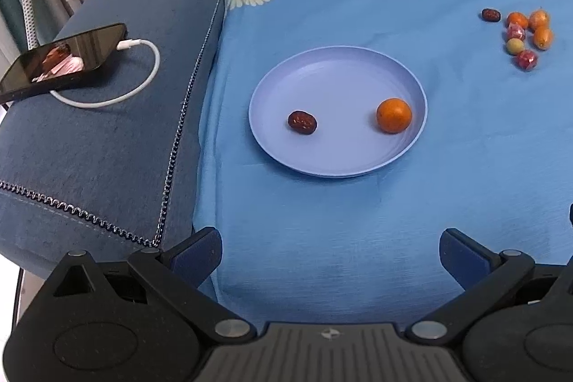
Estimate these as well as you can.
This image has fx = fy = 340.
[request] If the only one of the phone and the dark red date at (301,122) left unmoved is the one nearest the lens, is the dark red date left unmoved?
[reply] no
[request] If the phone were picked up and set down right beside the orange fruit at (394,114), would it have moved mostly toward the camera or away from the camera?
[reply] away from the camera
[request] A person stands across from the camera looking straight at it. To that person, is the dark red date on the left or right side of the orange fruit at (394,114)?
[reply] right
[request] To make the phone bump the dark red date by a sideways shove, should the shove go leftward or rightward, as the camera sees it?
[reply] rightward
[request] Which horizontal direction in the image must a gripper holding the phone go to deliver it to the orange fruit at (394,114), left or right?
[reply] right
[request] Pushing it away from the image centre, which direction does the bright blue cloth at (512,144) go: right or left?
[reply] right
